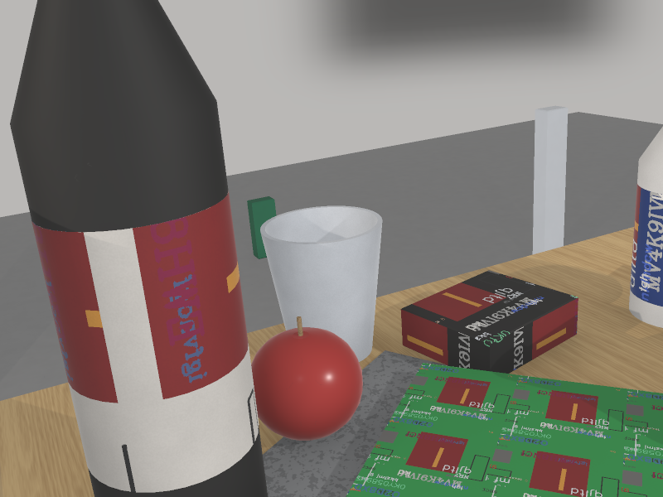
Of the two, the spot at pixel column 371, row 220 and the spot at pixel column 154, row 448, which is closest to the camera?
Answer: spot at pixel column 154, row 448
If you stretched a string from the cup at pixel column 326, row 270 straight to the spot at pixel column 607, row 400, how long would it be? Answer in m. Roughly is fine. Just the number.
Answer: 0.17
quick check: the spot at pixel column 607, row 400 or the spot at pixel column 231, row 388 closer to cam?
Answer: spot at pixel column 231, row 388
